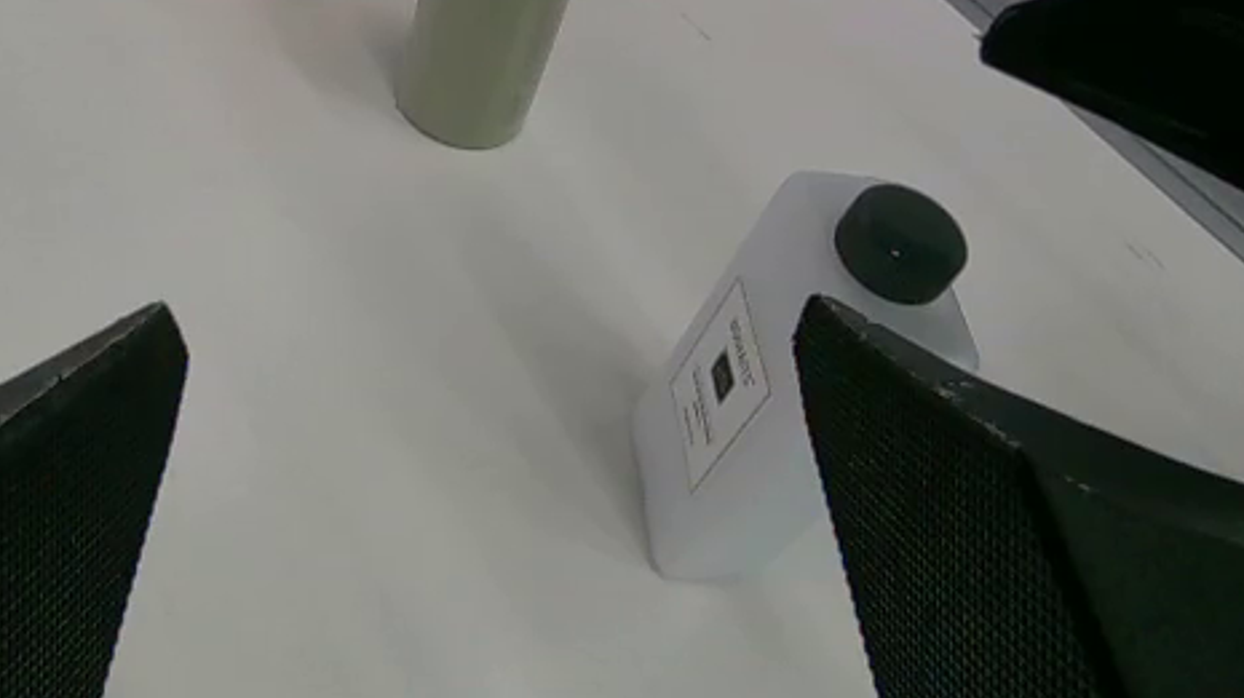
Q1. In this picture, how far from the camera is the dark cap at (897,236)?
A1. 29.7 cm

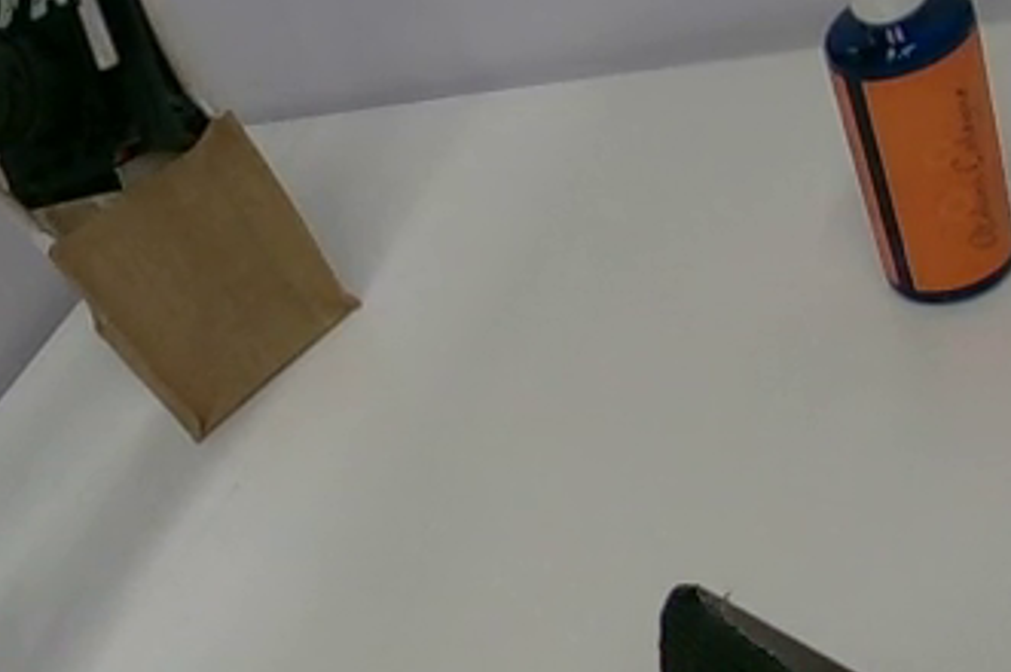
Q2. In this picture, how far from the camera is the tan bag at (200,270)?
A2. 72.5 cm

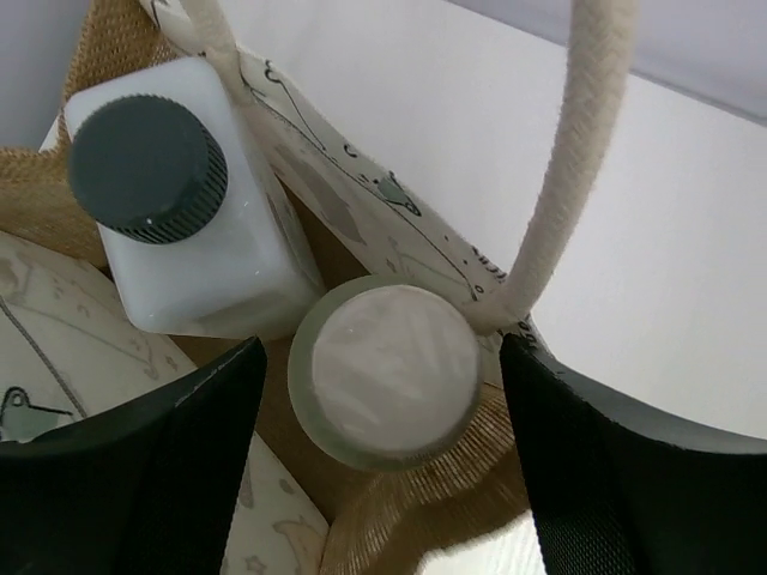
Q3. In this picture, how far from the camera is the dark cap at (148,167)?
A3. 11.1 cm

